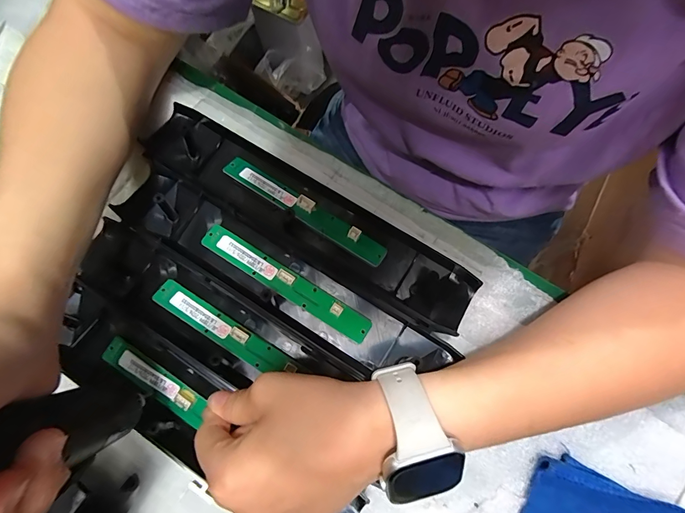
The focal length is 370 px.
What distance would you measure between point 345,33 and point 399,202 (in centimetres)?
12.6

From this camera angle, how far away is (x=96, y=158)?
21.1 cm

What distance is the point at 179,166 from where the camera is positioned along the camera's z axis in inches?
11.47

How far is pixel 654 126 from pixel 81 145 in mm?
337

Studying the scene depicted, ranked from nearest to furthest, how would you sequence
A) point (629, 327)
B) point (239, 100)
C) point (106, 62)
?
point (629, 327), point (106, 62), point (239, 100)

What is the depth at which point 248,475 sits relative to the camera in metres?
0.171

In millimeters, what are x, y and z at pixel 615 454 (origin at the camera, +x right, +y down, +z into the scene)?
(184, 133, 251)

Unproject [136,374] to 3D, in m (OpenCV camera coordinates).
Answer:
(-0.146, 0.084, 0.256)

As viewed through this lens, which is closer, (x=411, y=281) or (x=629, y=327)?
(x=629, y=327)

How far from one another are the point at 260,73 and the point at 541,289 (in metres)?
0.934

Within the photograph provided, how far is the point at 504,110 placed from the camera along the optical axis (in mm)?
239

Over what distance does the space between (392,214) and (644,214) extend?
0.604 meters

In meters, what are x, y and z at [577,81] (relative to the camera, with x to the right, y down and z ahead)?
(0.133, -0.099, 0.209)

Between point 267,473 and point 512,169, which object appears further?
point 512,169

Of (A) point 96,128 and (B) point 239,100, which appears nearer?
(A) point 96,128

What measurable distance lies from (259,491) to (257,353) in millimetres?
97

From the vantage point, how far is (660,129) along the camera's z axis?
0.225 metres

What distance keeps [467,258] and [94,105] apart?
0.876 ft

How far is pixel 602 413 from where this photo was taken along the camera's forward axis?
20.8 cm

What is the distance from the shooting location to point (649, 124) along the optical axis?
0.745 feet

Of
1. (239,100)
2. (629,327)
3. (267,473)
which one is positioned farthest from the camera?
(239,100)

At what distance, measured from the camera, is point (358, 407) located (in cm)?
18.4

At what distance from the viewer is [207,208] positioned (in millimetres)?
281
